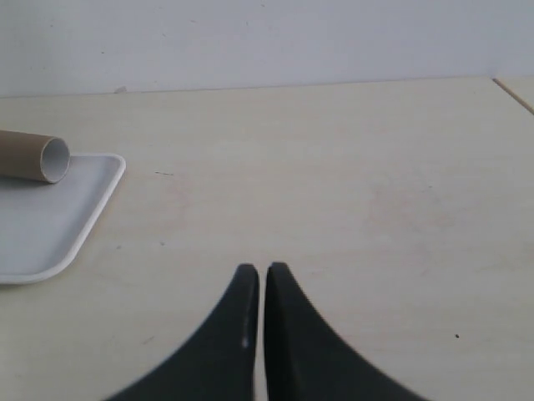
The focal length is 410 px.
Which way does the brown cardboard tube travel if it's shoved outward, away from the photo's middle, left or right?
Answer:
Left.
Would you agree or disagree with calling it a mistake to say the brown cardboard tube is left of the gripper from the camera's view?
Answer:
Disagree.
